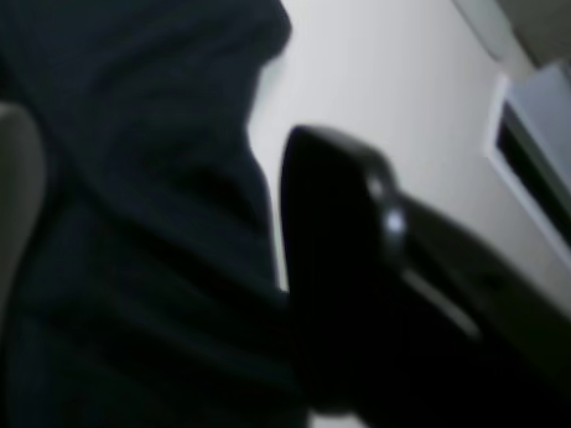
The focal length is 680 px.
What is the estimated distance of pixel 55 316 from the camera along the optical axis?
0.808ft

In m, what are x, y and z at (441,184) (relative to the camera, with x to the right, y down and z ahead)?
(0.101, -0.020, 0.496)

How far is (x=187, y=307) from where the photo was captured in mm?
297

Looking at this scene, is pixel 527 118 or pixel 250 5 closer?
pixel 250 5

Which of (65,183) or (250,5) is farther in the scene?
(250,5)

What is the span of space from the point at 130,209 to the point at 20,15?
9.1 cm

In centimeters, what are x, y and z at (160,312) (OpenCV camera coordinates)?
(-5.3, 4.2, 28.4)

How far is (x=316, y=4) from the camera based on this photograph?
41.3 centimetres

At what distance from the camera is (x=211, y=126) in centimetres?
32.4

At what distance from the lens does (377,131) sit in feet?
1.46

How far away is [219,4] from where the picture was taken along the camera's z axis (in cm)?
33.8

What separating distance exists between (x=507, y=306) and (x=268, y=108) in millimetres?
302

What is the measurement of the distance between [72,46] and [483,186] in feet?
1.18

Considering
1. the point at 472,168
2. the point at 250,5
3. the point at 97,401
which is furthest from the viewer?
the point at 472,168

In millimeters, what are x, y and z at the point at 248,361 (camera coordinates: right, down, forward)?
(-19, 69, 322)

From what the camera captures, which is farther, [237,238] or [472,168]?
[472,168]

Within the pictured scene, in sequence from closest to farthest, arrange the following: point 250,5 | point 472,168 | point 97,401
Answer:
point 97,401
point 250,5
point 472,168

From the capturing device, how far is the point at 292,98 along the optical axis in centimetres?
38.5

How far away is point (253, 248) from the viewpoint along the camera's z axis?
335mm

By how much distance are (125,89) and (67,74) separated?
0.03 metres

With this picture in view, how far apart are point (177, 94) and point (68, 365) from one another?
13.4 cm

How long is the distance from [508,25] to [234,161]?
1.235ft

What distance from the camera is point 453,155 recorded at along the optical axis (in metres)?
0.52
